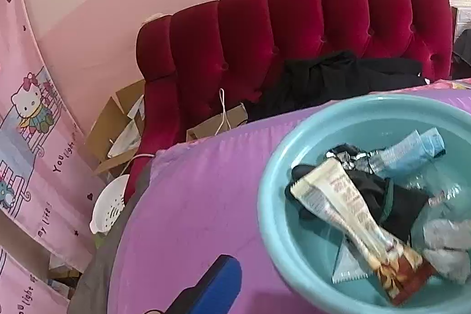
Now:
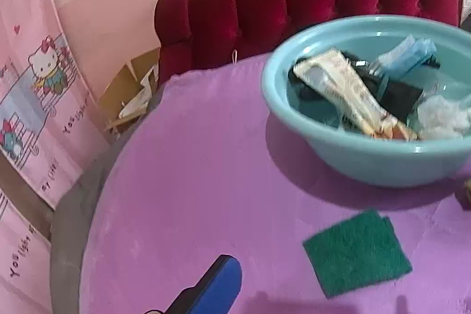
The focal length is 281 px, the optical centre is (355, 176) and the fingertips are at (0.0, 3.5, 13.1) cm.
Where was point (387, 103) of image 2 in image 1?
[392, 223]
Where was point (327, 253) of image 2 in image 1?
out of view
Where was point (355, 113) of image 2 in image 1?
[360, 246]
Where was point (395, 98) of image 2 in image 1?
[401, 217]
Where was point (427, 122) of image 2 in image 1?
[433, 241]
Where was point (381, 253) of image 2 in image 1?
out of view
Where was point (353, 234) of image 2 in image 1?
out of view
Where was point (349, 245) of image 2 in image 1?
out of view
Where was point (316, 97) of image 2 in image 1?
[317, 219]
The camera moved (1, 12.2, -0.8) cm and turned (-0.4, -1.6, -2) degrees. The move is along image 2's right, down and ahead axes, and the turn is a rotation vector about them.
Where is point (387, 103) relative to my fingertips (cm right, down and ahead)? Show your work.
Same point in image 1: (392, 223)
Lens distortion: small
Without the rotation = (392, 223) rotated by (0.4, 1.6, 2) degrees = (398, 223)
Disparity in y = 223 - 103 = 120 px
Pixels from centre = 223 - 176 = 47 px
Depth = (focal length × move down - pixels from centre × move ahead) / disparity = (281 × 12.2 - 47 × (-0.8)) / 120 = (3428.2 - (-37.6)) / 120 = 3465.8 / 120 = 28.9 cm
Right of the camera ≈ 3.4 cm
Down from the camera ≈ -7.7 cm
Offset = (right, down, depth) - fingertips = (3.4, -7.7, 28.9) - (0.0, 3.5, 13.1) = (3.4, -11.2, 15.8) cm
Between the fingers? no
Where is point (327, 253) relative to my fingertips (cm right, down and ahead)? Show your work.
Same point in image 1: out of view, so can't triangulate
Depth by eye ≈ 22.4 cm
Right of the camera ≈ -2.3 cm
Down from the camera ≈ 6.3 cm
Offset = (right, down, depth) - fingertips = (-2.3, 6.3, 22.4) - (0.0, 3.5, 13.1) = (-2.3, 2.8, 9.3) cm
Between the fingers? no
